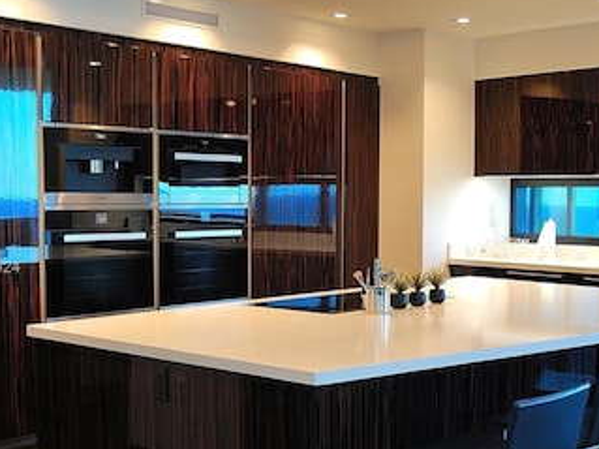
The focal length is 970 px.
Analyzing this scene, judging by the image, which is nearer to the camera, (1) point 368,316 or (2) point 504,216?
(1) point 368,316

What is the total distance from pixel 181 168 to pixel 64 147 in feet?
2.66

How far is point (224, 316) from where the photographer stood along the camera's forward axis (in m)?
3.89

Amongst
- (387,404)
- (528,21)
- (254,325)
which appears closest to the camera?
(387,404)

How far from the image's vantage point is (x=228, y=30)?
21.7 feet

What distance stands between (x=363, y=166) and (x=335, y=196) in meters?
0.40

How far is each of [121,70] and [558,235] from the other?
3836mm

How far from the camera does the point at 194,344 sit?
3166mm

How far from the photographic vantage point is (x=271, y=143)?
6.79 m

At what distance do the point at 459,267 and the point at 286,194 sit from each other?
161 cm

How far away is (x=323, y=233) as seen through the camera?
726 centimetres

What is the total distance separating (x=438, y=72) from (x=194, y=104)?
86.0 inches

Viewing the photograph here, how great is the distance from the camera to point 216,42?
21.4ft

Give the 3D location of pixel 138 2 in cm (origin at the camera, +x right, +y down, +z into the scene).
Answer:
(-98, -135, 610)

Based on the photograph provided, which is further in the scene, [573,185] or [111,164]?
[573,185]

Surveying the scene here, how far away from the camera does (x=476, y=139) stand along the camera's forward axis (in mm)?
7817

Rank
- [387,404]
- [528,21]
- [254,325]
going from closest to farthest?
[387,404] < [254,325] < [528,21]

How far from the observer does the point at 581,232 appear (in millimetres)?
7649

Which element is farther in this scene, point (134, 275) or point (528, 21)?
point (528, 21)

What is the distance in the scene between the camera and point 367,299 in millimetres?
4121

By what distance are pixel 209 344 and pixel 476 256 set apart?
194 inches

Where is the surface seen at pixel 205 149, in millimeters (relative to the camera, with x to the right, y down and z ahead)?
(-600, -482, 6344)

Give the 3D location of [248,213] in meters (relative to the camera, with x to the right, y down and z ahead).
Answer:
(-0.34, -0.07, 6.68)
